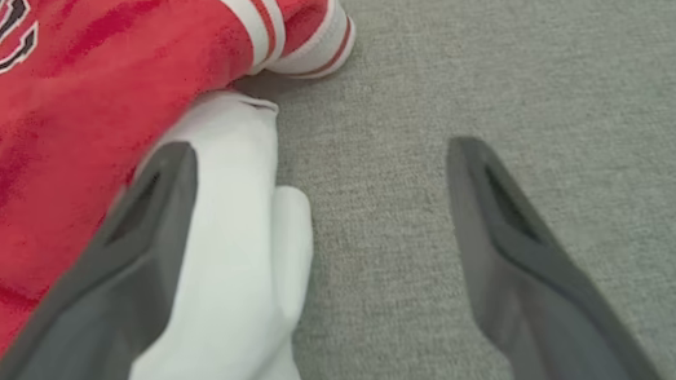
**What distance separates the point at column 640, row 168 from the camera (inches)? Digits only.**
7.8

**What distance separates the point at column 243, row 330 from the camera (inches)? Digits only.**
5.5

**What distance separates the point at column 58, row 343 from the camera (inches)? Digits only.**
2.8

